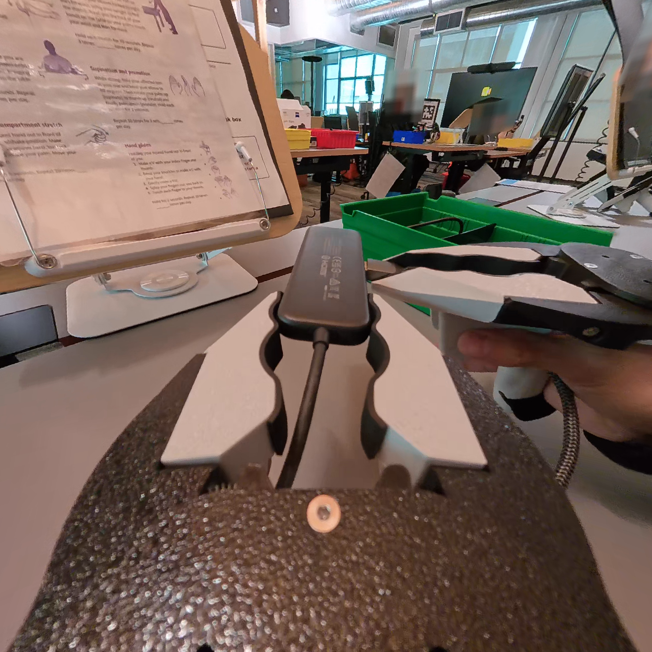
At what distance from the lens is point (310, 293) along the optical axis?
0.410 ft

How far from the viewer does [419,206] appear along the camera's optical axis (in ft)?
1.69

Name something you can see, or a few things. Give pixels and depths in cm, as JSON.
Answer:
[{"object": "tilted document stand", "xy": [148, 282], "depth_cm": 38.3}, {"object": "hub", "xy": [326, 278], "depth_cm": 13.6}, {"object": "green bin", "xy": [511, 218], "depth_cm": 41.6}, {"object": "table", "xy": [88, 388], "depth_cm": 24.7}]

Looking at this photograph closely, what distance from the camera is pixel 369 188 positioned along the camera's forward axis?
3.24 meters

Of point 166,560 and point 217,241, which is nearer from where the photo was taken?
point 166,560

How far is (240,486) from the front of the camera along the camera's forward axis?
0.197ft

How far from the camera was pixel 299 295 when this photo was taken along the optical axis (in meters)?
0.12

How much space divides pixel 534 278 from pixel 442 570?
146 millimetres

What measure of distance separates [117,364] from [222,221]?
0.593 feet

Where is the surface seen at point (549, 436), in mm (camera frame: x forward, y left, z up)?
(224, -183, -90)

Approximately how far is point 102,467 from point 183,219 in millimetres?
269

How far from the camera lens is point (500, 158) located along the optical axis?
155.80 inches

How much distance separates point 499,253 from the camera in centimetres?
16.5

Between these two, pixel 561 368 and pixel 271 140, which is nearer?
pixel 561 368

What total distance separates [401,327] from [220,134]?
12.47 inches

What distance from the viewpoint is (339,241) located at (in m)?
0.17

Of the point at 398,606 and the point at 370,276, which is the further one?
the point at 370,276

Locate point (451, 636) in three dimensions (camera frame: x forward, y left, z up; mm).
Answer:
(38, -17, -43)
